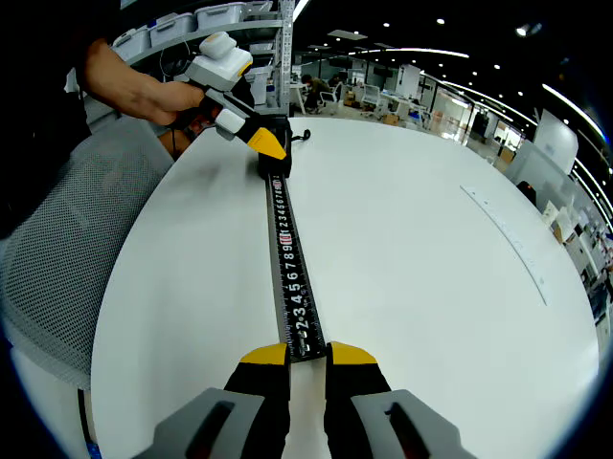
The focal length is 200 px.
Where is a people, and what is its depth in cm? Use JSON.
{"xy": [316, 86], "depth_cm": 285.3}
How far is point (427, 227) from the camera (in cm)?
22.0
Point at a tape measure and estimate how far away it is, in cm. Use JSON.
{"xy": [297, 311], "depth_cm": 12.9}
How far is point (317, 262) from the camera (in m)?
0.173
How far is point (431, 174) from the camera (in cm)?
33.9
